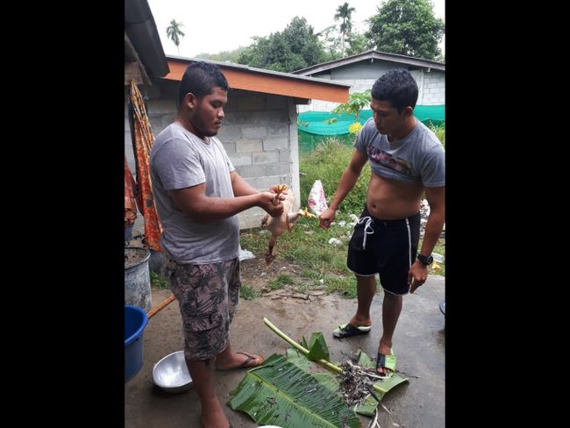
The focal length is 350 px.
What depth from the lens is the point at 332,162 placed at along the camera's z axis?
948cm

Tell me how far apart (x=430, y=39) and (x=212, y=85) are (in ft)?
88.5

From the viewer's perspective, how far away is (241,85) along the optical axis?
5.68m

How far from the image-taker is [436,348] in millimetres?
3324

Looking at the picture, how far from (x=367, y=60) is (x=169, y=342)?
55.3 ft

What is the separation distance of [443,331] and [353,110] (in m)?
9.77

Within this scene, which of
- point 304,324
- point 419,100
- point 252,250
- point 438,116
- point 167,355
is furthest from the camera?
point 419,100

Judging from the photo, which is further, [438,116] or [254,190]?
[438,116]

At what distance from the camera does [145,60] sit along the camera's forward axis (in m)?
4.12

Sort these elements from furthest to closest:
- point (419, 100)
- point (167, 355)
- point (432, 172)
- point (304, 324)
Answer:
point (419, 100), point (304, 324), point (167, 355), point (432, 172)

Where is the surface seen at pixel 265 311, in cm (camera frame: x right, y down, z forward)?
(-22, 111, 402)

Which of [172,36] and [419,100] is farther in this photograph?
[172,36]

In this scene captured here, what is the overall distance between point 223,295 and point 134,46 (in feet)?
9.37

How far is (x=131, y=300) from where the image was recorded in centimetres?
356

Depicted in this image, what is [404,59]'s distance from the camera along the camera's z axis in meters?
16.7

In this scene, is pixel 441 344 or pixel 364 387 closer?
pixel 364 387

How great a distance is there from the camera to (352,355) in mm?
3221

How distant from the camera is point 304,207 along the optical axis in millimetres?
7605

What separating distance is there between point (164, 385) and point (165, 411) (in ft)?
0.58

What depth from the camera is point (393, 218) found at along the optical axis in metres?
2.87

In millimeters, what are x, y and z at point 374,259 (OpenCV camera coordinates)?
(784, 394, 3092)

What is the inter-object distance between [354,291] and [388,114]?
246cm

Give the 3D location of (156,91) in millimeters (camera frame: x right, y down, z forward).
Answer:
(-2012, -1916, 5551)
